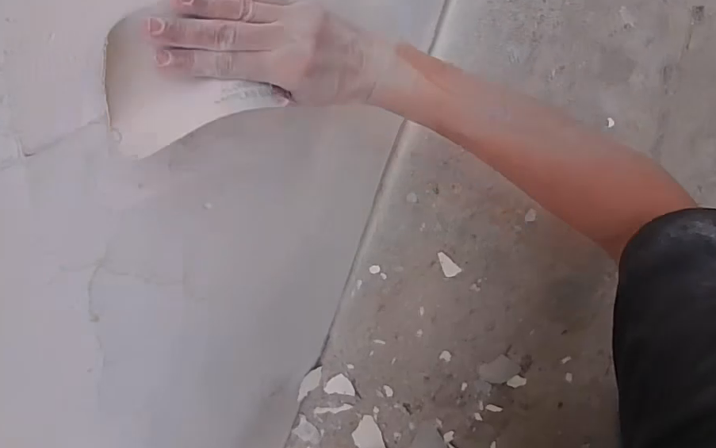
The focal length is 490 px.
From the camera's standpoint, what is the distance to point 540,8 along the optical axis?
462 millimetres

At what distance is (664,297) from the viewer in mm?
212

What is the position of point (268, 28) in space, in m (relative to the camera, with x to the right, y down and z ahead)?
(-0.051, -0.112, 0.262)

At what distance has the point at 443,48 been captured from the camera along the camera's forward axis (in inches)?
20.51

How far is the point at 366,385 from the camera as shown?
0.65 metres

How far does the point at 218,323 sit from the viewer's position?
1.389 feet

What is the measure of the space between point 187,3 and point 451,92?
0.17 meters

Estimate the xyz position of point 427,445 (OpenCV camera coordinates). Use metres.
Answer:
(0.096, 0.303, 0.613)

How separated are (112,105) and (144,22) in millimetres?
48

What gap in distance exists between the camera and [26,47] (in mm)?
183

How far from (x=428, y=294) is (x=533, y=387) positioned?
175 mm

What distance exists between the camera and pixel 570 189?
0.29m

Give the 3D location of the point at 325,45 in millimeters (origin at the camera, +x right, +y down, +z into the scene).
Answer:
(-20, -108, 282)

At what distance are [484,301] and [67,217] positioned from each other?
0.45 m

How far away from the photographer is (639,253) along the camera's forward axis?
0.26 metres

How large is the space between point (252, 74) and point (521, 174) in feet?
0.59

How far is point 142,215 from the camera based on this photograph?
0.29 m
